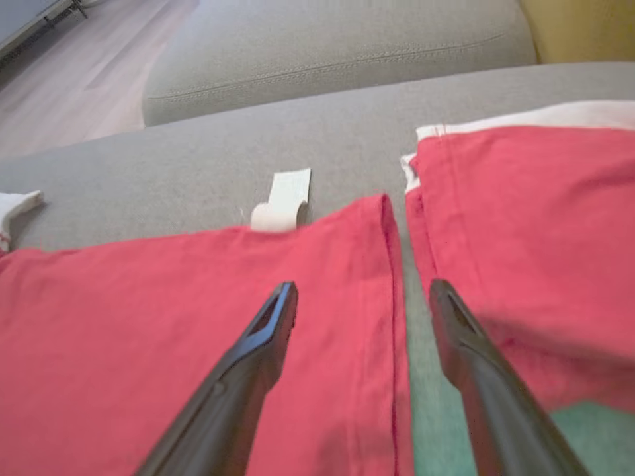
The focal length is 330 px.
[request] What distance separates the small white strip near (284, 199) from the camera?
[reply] roughly 20cm
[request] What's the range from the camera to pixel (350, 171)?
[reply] roughly 21cm
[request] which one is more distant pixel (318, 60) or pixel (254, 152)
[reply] pixel (318, 60)
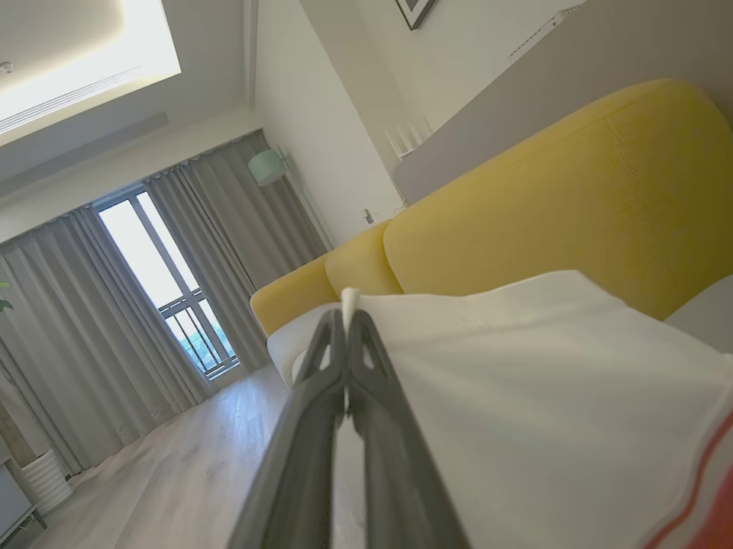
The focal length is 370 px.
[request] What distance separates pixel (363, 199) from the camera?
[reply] roughly 236cm
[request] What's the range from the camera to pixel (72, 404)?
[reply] roughly 297cm
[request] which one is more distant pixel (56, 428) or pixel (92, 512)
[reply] pixel (56, 428)
